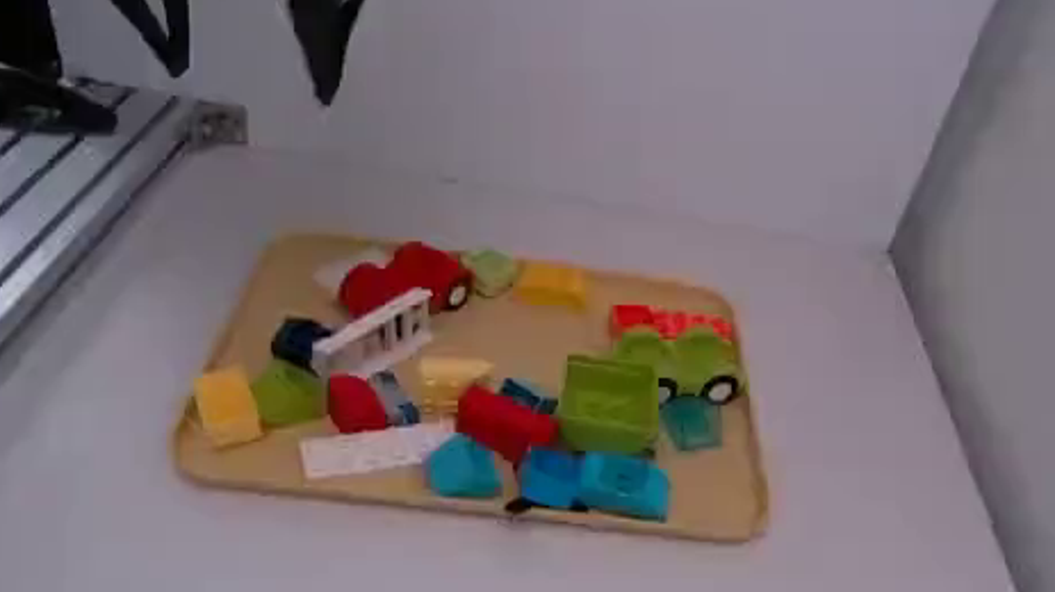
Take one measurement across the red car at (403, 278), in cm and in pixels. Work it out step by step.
Physical size ≈ 9.5 cm
Edges: (344, 282), (471, 274)
Size in the image = √((471 − 344)² + (282 − 274)²) = 127 px
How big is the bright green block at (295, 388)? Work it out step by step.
Physical size ≈ 4.2 cm
Edges: (255, 400), (321, 382)
Size in the image = √((321 − 255)² + (400 − 382)²) = 68 px
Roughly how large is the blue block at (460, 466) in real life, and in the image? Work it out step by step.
Physical size ≈ 4.2 cm
Edges: (427, 466), (495, 466)
Size in the image = 495 − 427 = 68 px
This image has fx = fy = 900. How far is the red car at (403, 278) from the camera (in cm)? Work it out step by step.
Distance from the camera = focal length × physical size ÷ size in the image = 900 × 9.5 ÷ 127 = 67.3 cm
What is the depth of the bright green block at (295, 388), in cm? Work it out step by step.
Distance from the camera = focal length × physical size ÷ size in the image = 900 × 4.2 ÷ 68 = 55.6 cm
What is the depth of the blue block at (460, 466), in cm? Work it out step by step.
Distance from the camera = focal length × physical size ÷ size in the image = 900 × 4.2 ÷ 68 = 55.6 cm
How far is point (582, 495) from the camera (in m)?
0.554
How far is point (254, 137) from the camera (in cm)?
82.4
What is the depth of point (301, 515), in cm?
52.6
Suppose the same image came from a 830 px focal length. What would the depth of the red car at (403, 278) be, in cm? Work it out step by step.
Distance from the camera = focal length × physical size ÷ size in the image = 830 × 9.5 ÷ 127 = 62.1 cm
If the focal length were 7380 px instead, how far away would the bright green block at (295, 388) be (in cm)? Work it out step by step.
Distance from the camera = focal length × physical size ÷ size in the image = 7380 × 4.2 ÷ 68 = 455.8 cm
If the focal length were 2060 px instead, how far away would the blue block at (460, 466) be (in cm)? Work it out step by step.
Distance from the camera = focal length × physical size ÷ size in the image = 2060 × 4.2 ÷ 68 = 127.2 cm
